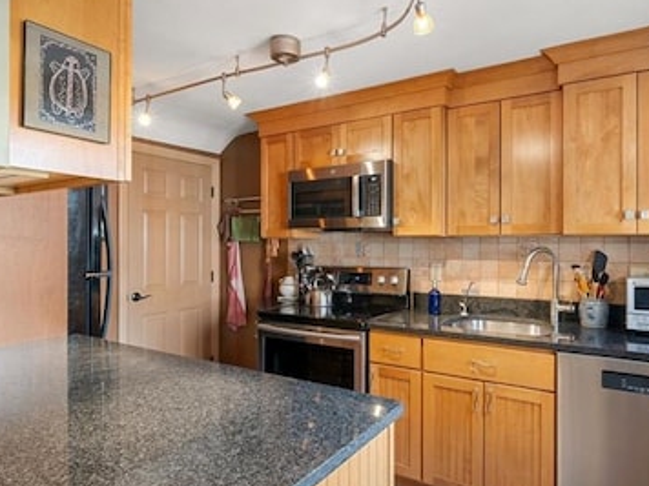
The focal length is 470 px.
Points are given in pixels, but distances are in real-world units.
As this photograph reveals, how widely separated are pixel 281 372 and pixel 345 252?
993mm

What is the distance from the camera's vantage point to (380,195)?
275 centimetres

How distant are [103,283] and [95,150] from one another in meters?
1.59

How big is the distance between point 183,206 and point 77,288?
1.64 meters

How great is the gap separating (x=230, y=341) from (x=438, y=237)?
6.75ft

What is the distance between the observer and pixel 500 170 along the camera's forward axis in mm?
2480

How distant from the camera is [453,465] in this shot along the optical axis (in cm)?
226

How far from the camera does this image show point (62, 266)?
198cm

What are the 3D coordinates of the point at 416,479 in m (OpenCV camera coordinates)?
(0.49, 1.23, 2.38)

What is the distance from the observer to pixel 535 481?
2.03 metres

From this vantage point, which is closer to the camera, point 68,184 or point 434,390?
point 68,184

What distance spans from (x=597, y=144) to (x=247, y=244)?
8.82ft

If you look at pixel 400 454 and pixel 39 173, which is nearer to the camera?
pixel 39 173

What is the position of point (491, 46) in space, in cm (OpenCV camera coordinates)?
(81, -94, 219)

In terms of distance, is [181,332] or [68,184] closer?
[68,184]

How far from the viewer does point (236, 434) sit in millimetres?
1029

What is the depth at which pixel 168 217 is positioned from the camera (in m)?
3.73

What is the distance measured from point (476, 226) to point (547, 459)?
1200 millimetres

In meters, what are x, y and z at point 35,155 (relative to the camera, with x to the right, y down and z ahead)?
(-0.65, -0.20, 1.11)

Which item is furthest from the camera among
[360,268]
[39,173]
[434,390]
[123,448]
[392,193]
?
[360,268]

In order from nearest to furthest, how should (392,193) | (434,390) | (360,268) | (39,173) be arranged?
(39,173)
(434,390)
(392,193)
(360,268)

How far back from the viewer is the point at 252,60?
2382mm

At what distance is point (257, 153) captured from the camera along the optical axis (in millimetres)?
3850
